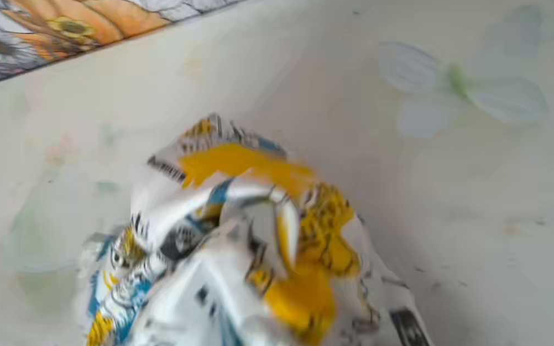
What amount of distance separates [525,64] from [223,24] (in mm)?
262

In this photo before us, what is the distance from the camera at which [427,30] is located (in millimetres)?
341

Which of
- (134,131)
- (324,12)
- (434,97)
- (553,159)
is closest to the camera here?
(553,159)

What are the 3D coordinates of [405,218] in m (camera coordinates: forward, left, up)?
(0.324, -0.091, -0.032)

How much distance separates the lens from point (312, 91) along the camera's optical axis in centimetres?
36.7

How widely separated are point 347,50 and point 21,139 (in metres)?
0.514

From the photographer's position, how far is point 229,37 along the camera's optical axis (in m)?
0.411

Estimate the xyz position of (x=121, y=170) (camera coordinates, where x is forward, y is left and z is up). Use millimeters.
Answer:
(439, 197, 2)

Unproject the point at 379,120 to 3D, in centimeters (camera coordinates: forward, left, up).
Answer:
(34.2, -7.8, 4.1)

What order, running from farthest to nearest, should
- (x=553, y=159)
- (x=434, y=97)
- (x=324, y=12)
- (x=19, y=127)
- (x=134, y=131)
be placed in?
(x=19, y=127), (x=134, y=131), (x=324, y=12), (x=434, y=97), (x=553, y=159)

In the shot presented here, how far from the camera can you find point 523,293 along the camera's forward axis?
294mm

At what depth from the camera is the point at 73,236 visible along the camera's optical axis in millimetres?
452

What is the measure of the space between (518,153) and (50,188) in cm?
52.2

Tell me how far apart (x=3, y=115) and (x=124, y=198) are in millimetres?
356

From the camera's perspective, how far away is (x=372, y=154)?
1.113 ft

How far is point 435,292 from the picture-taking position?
1.015 ft

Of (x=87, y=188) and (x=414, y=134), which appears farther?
(x=87, y=188)

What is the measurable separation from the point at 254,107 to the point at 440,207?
17.6 cm

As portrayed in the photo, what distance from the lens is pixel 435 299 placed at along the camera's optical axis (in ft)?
1.013

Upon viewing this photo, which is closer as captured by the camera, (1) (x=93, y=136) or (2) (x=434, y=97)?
(2) (x=434, y=97)

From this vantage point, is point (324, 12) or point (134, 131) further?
point (134, 131)

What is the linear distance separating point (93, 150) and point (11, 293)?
0.248 metres

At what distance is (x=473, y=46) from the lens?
0.328m
